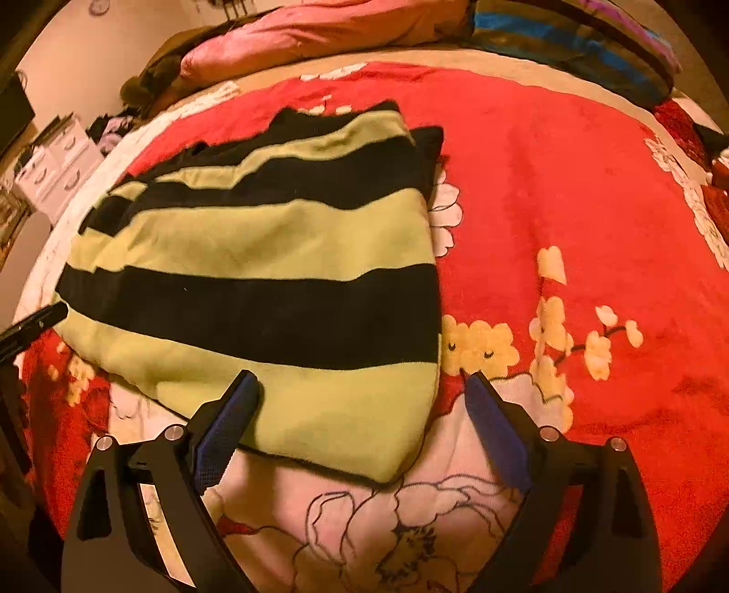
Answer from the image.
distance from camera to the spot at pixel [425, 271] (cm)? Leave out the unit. 10.9
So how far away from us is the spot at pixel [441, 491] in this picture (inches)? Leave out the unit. 3.3
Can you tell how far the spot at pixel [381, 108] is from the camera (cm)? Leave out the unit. 14.3
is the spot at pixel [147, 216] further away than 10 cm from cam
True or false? true
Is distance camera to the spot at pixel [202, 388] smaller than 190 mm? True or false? true
